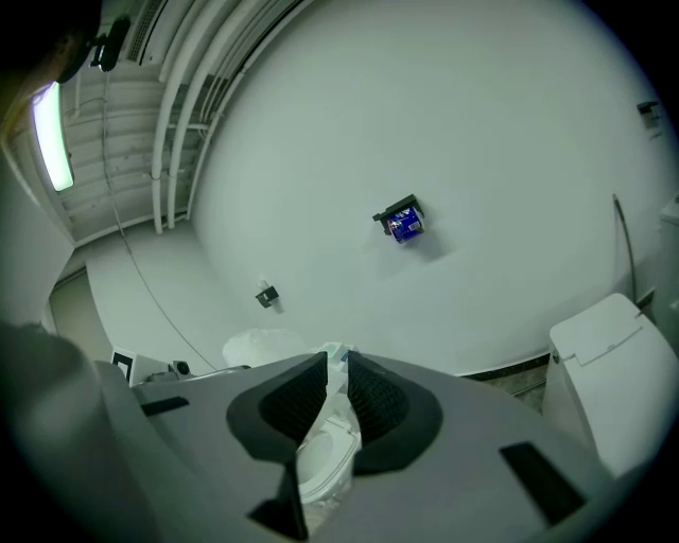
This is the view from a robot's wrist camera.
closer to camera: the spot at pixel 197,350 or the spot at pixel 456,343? the spot at pixel 456,343
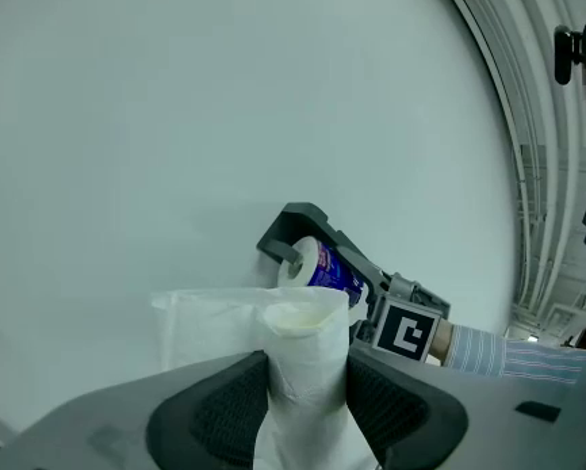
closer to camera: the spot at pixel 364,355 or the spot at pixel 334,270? the spot at pixel 364,355
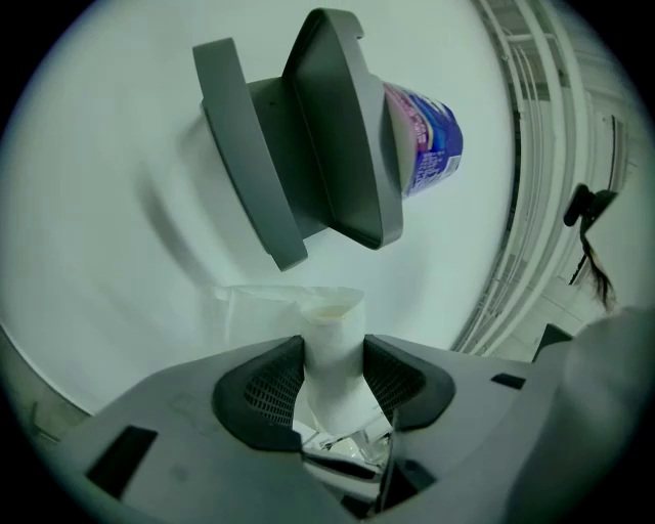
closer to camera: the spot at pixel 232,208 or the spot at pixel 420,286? the spot at pixel 232,208
